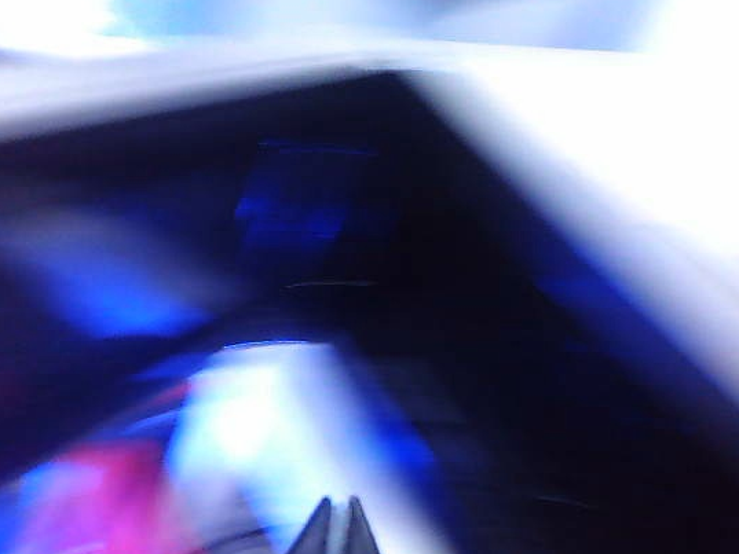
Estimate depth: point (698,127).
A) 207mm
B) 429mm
B

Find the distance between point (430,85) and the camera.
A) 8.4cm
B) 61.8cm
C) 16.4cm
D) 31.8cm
D

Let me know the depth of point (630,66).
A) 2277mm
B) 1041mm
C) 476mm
C

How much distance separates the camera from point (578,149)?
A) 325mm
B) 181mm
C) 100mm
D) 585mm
A

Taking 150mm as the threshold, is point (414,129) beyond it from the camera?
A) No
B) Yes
B

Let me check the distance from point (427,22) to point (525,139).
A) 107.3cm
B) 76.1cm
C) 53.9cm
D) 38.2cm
D

